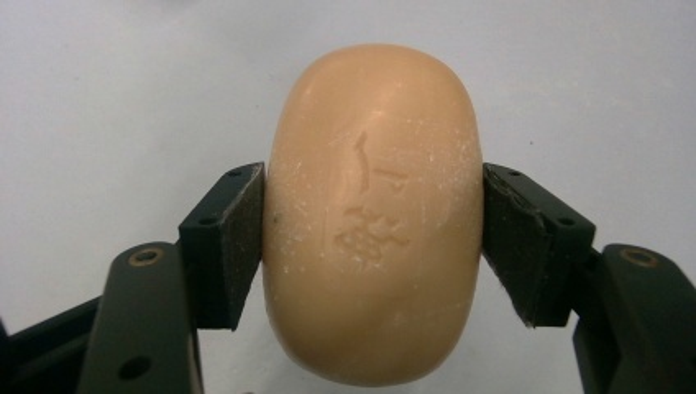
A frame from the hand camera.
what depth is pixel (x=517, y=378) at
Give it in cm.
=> About 16.0 cm.
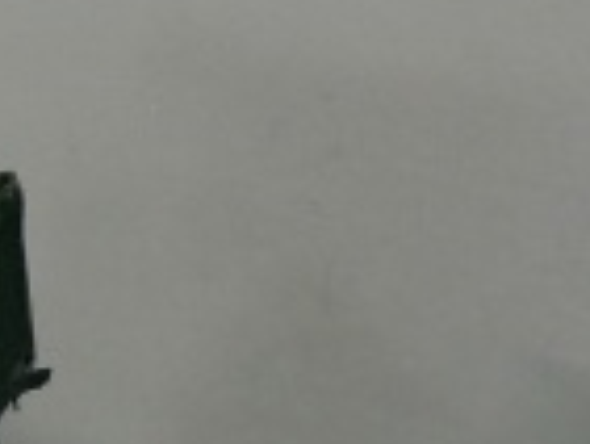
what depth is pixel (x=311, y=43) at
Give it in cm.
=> About 16.4 cm.
